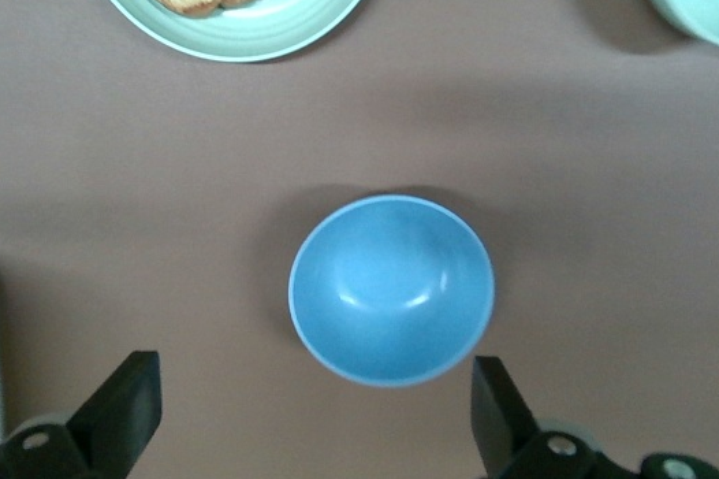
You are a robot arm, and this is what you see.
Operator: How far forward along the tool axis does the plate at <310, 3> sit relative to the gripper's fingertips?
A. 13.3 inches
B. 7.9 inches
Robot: B
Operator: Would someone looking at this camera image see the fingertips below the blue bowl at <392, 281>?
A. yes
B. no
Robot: A
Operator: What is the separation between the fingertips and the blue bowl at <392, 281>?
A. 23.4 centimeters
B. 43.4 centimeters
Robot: A
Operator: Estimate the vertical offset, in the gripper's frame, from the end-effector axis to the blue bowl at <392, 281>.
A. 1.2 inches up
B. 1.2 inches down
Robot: B
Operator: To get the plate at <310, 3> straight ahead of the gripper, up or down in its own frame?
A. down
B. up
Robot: B
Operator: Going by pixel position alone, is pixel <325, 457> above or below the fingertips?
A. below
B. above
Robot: A
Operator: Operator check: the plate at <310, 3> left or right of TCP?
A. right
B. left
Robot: B
